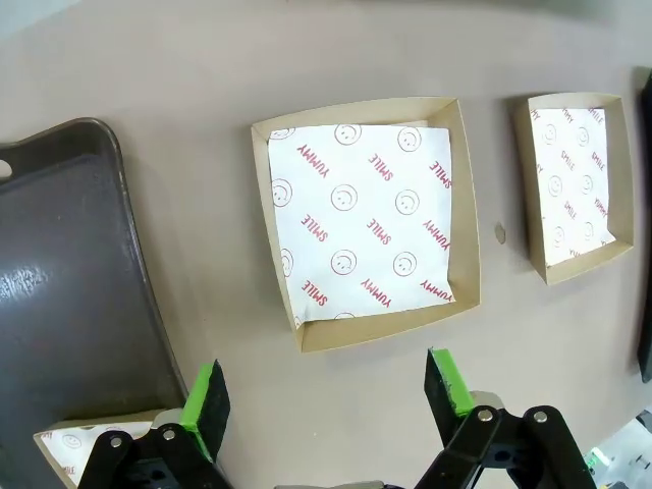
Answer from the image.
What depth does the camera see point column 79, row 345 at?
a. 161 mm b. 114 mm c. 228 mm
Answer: c. 228 mm
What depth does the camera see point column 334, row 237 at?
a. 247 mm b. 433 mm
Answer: a. 247 mm
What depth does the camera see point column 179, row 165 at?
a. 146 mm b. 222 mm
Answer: b. 222 mm
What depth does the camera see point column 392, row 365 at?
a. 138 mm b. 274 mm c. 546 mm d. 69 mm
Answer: b. 274 mm
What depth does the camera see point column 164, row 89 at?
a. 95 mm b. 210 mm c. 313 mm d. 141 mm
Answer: b. 210 mm
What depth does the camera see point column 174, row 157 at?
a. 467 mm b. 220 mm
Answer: b. 220 mm
